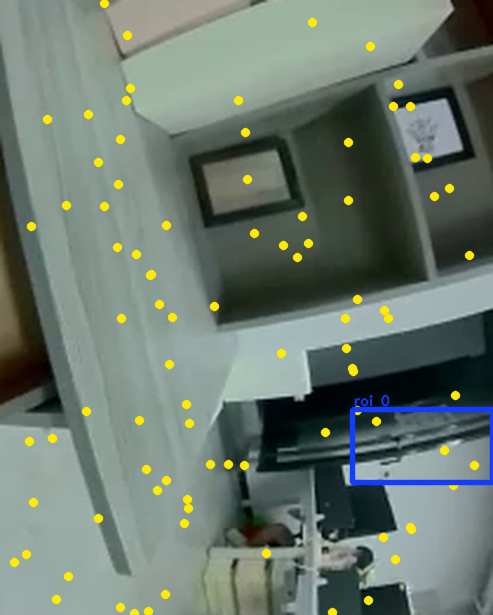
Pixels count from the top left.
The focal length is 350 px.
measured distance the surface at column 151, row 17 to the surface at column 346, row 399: 3.6m
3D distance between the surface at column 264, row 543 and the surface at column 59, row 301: 3.4m
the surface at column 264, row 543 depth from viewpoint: 2.9m
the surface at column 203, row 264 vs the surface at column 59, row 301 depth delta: 0.3m
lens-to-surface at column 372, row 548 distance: 3.4m
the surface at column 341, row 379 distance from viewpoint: 3.6m
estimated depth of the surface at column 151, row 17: 0.3m
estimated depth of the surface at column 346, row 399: 3.5m
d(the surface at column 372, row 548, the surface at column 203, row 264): 4.0m
